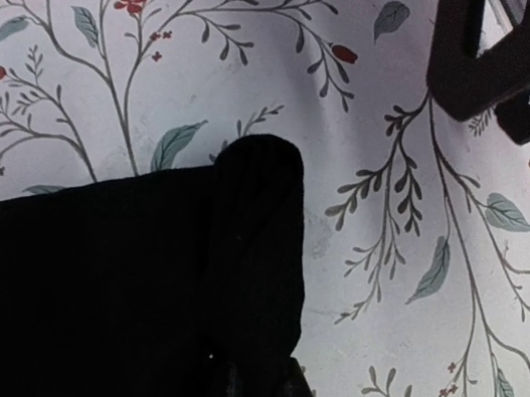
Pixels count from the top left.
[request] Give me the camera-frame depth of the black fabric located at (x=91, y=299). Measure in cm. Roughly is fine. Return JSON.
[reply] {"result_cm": 9}
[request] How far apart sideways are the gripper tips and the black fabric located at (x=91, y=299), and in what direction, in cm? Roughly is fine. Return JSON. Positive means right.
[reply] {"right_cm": -5}
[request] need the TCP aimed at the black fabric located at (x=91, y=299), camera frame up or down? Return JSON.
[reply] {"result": "up"}
